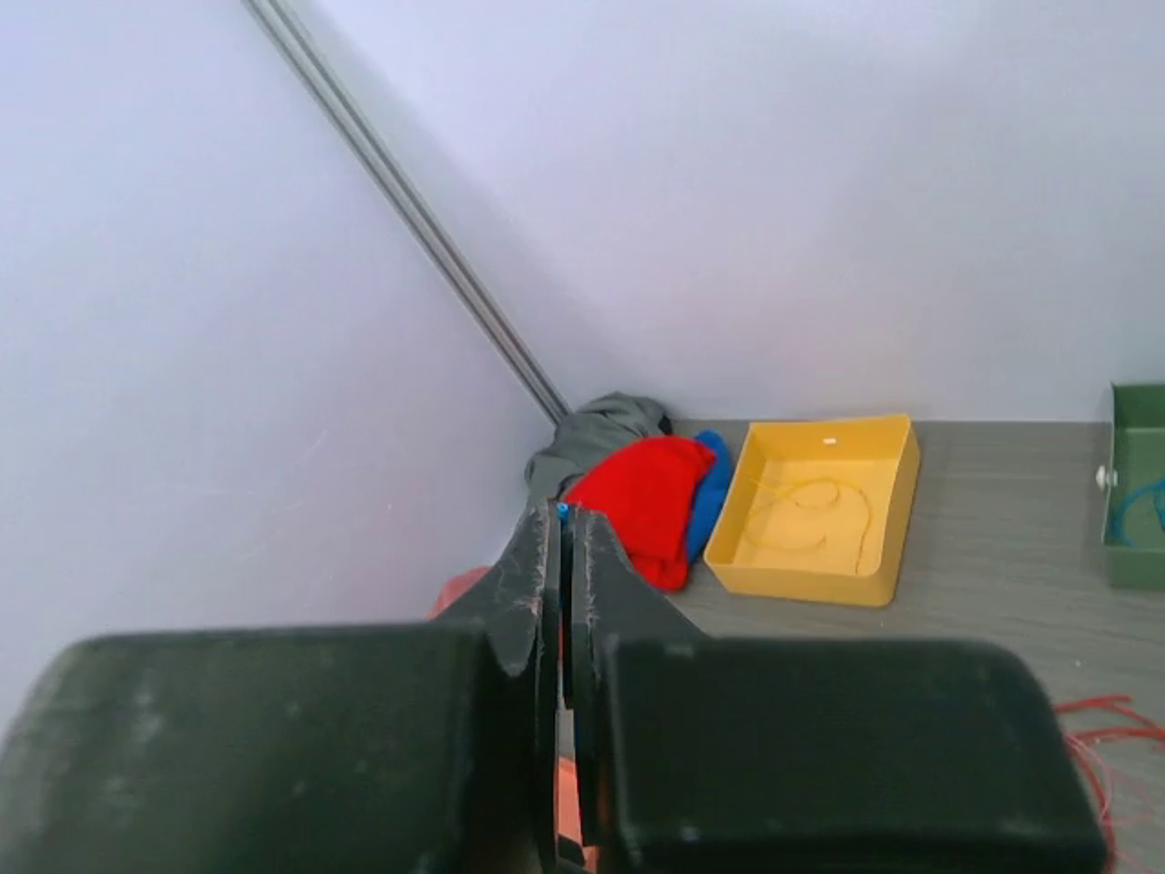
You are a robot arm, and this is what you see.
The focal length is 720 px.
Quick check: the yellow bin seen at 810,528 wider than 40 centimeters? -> No.
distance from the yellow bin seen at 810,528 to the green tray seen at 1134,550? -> 295 millimeters.
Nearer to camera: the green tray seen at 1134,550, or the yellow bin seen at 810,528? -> The green tray.
